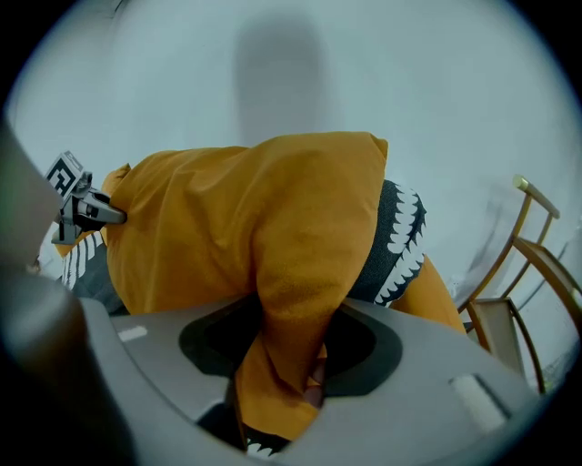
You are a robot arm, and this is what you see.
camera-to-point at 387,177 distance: 23cm
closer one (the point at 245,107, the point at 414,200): the point at 414,200
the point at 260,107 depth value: 22cm
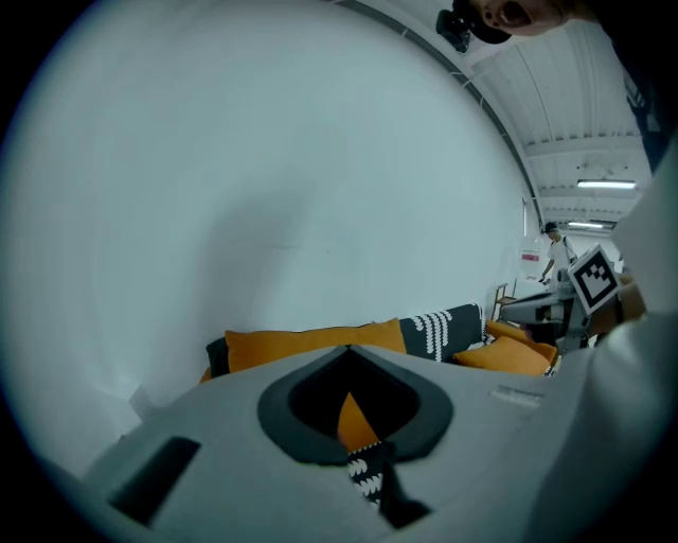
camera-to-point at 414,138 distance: 60cm
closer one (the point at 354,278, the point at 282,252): the point at 282,252
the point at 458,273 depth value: 84cm
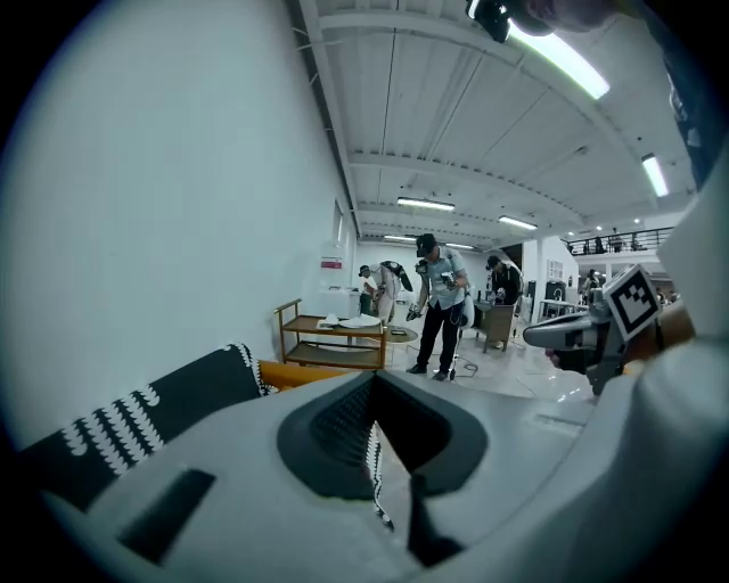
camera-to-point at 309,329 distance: 97cm
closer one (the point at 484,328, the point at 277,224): the point at 277,224
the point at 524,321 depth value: 283cm
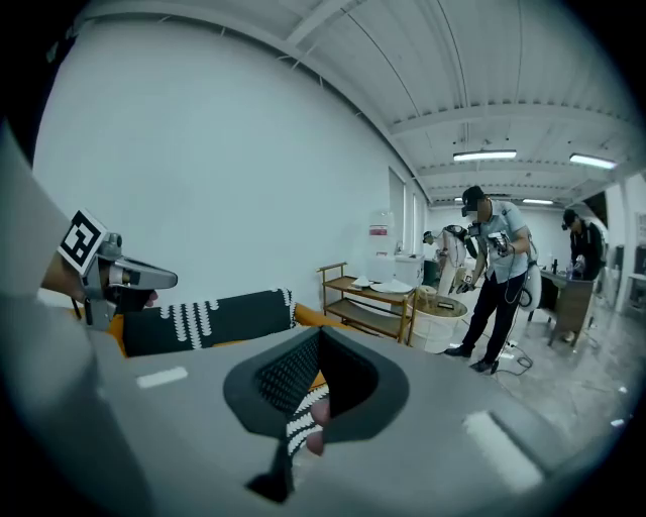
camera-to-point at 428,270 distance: 267cm
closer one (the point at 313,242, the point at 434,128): the point at 313,242
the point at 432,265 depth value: 262cm
